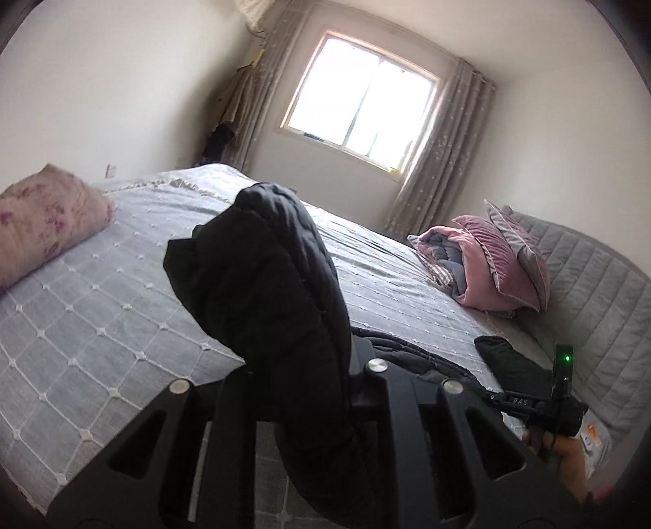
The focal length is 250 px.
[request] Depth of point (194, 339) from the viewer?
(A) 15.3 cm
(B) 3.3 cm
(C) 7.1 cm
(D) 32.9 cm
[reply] D
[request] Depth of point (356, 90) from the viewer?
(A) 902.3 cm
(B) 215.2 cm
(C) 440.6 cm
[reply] B
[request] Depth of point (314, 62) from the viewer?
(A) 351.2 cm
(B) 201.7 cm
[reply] B
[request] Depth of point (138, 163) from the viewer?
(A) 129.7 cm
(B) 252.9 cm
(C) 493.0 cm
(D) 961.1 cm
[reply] A
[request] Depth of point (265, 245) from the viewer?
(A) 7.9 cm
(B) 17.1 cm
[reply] A
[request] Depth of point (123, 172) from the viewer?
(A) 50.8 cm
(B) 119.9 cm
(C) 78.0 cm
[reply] B
